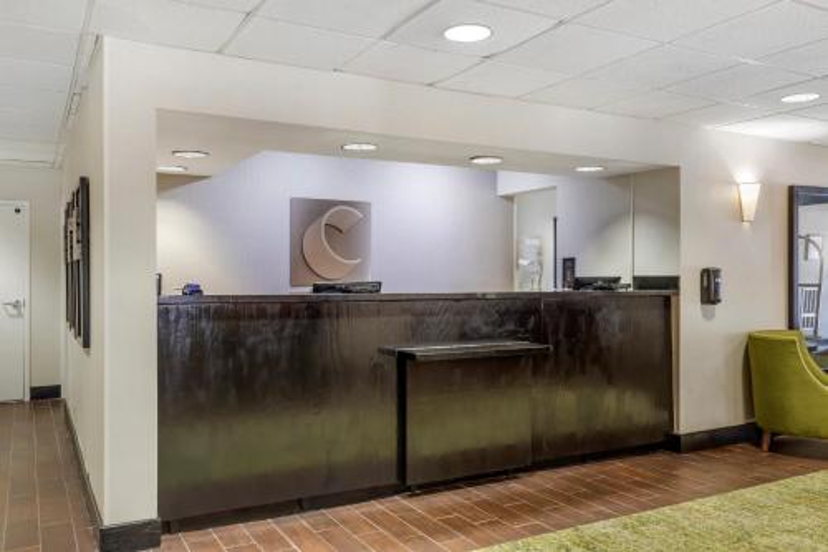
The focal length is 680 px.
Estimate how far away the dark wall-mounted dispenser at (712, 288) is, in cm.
519.1
